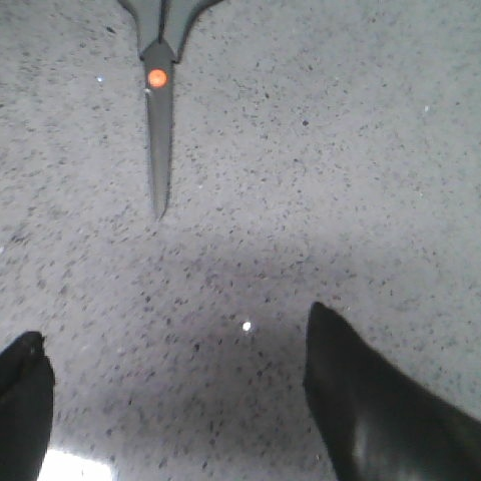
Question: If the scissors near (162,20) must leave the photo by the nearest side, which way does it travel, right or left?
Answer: Left

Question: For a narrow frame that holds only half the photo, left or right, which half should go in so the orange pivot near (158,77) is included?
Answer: Left

